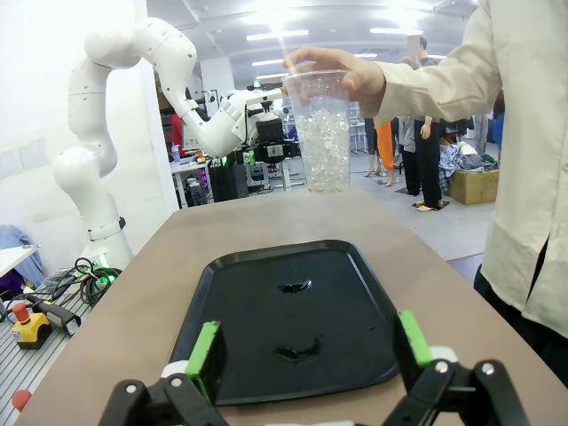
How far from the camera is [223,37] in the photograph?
14.409ft

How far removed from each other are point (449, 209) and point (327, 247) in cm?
301.1

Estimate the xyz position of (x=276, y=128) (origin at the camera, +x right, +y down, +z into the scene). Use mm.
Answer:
(-4, -185, 615)

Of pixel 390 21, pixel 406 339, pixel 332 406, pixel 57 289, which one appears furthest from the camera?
pixel 390 21

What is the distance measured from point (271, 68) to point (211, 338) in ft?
19.260

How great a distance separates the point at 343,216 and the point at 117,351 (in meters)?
0.508

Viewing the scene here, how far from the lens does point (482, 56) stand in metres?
0.378

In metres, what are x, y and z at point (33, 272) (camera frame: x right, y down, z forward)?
(-1.797, 0.365, 1.876)

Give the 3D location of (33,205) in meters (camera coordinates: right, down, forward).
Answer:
(-1.769, -0.128, 1.865)

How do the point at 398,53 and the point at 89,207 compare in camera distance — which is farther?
the point at 398,53

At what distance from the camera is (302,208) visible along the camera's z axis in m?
0.791

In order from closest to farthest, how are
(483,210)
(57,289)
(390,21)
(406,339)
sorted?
(406,339) < (57,289) < (483,210) < (390,21)

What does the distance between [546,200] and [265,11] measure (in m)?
4.348

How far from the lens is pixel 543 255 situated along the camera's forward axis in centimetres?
34.1

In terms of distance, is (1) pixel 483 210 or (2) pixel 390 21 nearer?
(1) pixel 483 210

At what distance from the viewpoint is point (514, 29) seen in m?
0.286

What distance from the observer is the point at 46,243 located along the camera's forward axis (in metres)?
1.968

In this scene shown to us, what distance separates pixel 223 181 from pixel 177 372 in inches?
114.90

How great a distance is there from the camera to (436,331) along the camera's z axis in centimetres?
30.4

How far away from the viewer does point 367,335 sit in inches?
12.57

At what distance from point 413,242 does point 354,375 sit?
0.302 m

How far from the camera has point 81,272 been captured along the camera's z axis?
76.2cm

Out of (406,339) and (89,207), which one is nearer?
(406,339)
